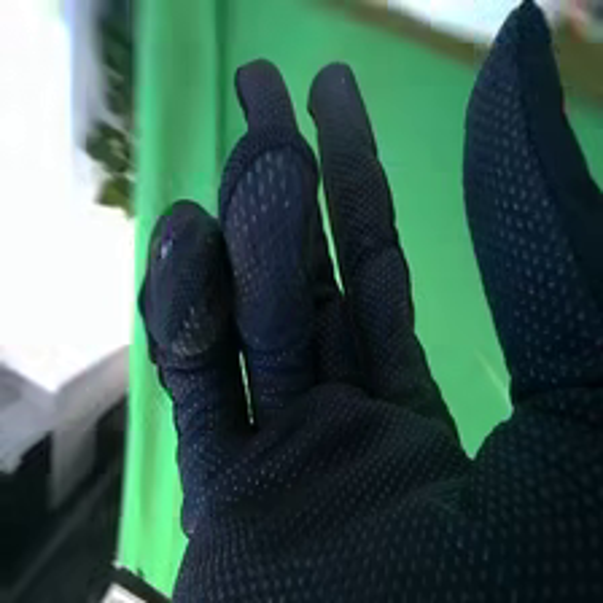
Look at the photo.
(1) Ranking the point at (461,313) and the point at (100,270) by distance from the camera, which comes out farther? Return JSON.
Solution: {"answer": "point at (100,270)"}
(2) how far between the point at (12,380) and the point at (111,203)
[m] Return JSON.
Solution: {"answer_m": 1.23}
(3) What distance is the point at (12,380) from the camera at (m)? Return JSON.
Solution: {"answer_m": 2.70}
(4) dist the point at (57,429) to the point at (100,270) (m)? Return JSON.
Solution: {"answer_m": 0.91}
